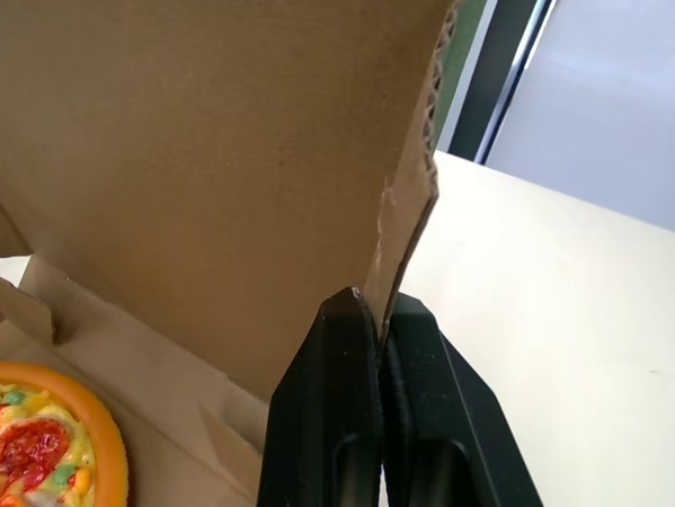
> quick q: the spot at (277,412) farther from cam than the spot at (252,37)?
no
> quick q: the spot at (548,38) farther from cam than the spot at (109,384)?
yes
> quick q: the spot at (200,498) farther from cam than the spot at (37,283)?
no
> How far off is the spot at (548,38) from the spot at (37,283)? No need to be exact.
78 cm or so.
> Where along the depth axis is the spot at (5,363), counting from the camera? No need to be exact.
The spot at (5,363) sits about 23 cm away.
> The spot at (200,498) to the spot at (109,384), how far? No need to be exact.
Around 8 cm, point to point.
